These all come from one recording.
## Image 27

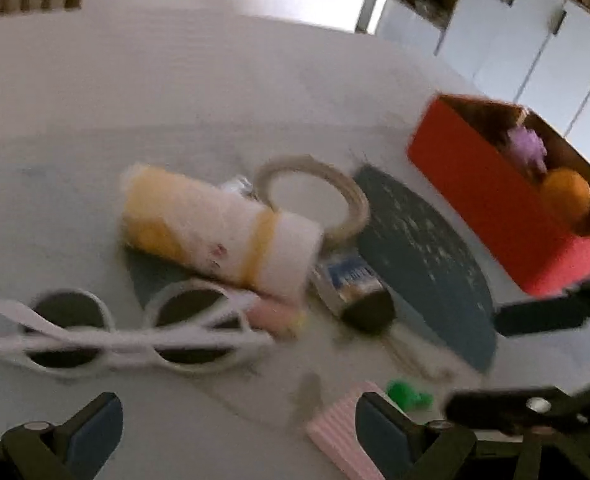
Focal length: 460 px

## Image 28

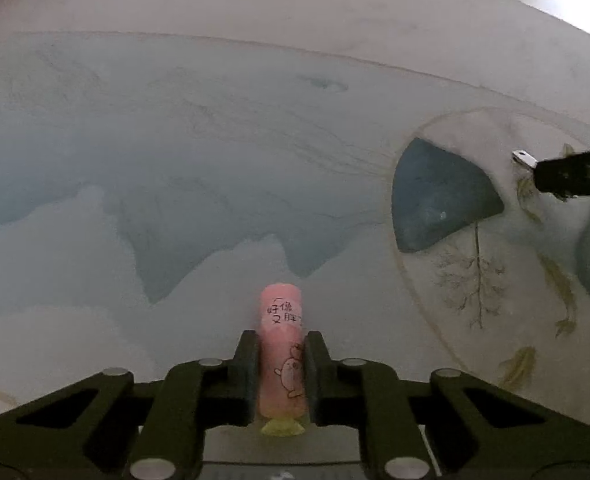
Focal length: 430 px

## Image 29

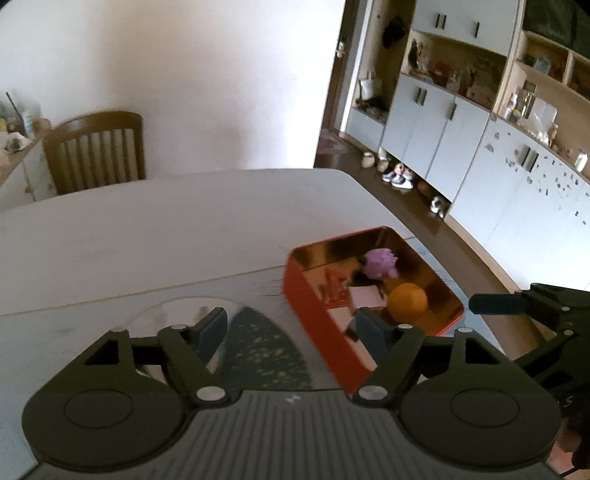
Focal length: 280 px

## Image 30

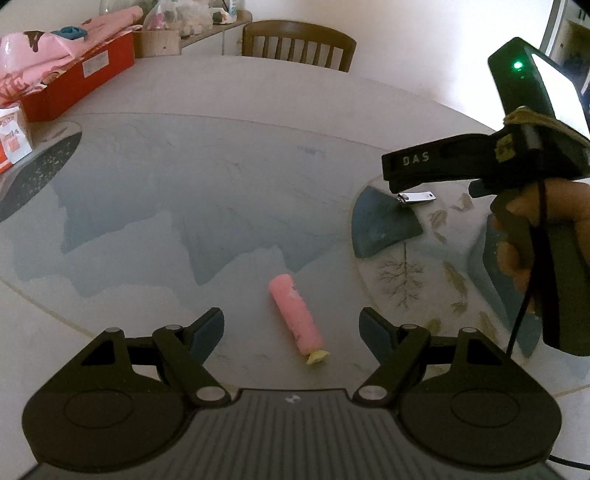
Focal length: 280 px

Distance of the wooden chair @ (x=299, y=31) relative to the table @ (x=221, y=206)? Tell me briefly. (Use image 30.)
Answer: Looks like 102.0 cm.
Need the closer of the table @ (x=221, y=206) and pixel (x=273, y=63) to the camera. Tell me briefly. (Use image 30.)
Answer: That would be the table @ (x=221, y=206).
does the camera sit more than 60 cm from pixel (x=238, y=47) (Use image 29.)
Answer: Yes
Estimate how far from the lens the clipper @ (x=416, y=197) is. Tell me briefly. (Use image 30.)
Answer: Roughly 25.9 cm.
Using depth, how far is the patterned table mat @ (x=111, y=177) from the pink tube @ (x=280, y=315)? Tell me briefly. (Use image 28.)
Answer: About 12.8 cm.
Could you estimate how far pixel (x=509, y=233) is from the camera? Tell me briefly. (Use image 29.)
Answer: I'd estimate 146.9 cm.
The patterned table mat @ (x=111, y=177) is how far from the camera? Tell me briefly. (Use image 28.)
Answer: I'd estimate 21.9 cm.
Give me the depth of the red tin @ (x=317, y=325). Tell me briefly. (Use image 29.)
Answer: 29.9 cm.
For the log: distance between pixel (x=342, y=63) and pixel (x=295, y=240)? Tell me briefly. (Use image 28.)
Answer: Around 17.1 cm.
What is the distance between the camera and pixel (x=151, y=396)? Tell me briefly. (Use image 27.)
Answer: About 19.0 cm from the camera.
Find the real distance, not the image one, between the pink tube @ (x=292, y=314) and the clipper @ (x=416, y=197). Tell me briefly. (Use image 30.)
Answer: Around 18.1 cm.
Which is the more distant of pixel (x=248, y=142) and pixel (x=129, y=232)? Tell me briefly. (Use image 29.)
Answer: That's pixel (x=248, y=142).
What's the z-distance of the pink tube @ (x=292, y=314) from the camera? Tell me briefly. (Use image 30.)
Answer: I'd estimate 16.8 cm.
